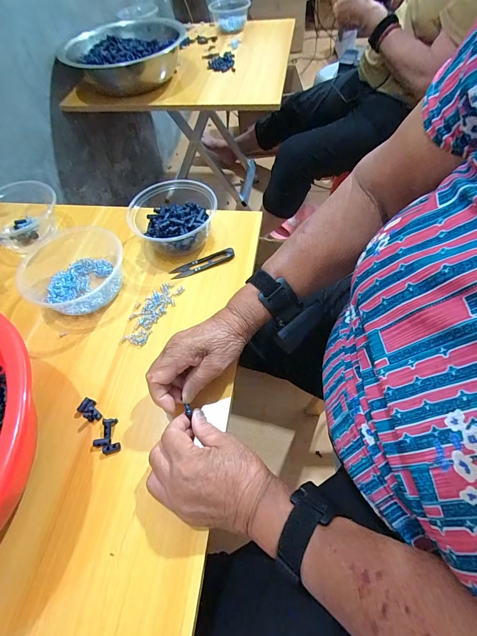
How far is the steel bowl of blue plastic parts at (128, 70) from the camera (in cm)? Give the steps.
Endpoints: (56, 53), (184, 39)
Real span: about 34.1 cm
Apparent span = sqrt((184 - 56)^2 + (53 - 39)^2) = 129 px
Focal length: about 310 px
Depth = focal length * real span / apparent span = 310 * 34.1 / 129 = 81.9 cm
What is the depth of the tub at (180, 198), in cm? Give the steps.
Endpoints: (127, 209), (216, 209)
Real span: about 14.1 cm
Apparent span = 216 - 127 = 89 px
Depth = focal length * real span / apparent span = 310 * 14.1 / 89 = 49.1 cm
